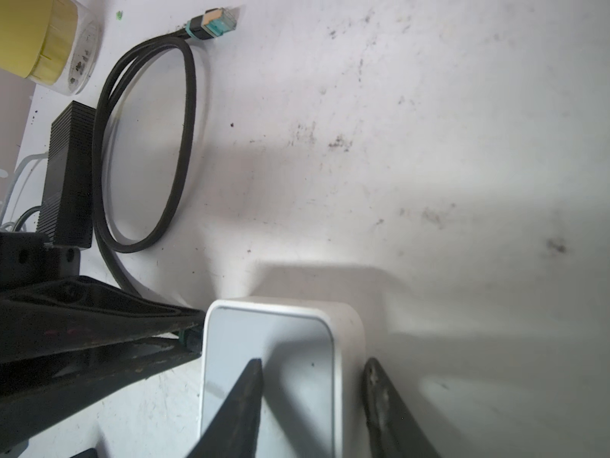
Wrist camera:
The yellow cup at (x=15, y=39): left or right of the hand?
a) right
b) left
b
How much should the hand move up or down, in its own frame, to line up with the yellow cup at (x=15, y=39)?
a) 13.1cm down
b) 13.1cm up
b
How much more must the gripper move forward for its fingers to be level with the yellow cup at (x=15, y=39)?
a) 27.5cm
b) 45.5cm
a
